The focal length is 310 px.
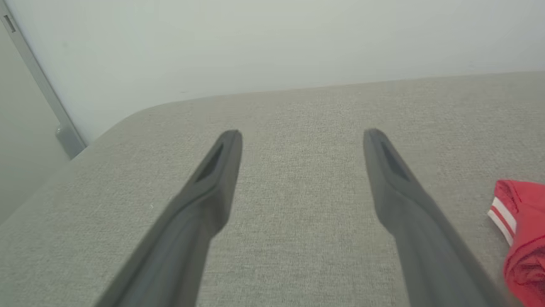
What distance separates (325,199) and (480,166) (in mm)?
141

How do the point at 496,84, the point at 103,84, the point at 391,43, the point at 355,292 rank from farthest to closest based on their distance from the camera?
1. the point at 103,84
2. the point at 391,43
3. the point at 496,84
4. the point at 355,292

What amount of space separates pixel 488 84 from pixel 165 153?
426 millimetres

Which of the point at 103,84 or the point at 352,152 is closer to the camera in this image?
the point at 352,152

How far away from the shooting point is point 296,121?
387 mm

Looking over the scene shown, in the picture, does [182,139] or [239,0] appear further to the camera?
[239,0]

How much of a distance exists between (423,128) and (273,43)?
41.2cm

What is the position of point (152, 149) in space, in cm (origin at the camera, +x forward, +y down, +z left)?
(41.0, -0.6, 14.9)

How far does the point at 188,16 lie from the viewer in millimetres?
635

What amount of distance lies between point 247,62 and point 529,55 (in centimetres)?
59.3

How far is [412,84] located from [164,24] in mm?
527

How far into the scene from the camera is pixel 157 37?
682 millimetres

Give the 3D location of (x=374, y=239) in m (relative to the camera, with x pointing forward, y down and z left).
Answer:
(0.227, 0.064, -0.076)

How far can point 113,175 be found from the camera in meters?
0.383

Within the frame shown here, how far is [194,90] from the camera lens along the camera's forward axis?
2.442 feet

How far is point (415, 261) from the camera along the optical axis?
66 millimetres

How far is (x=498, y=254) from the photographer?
0.193 m

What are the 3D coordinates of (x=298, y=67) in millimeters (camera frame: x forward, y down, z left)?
(650, -188, -57)

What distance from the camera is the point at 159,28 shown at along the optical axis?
0.668 meters

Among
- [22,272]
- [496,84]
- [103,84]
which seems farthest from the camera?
[103,84]

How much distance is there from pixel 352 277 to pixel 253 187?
4.99 inches

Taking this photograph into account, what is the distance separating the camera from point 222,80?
0.710 metres
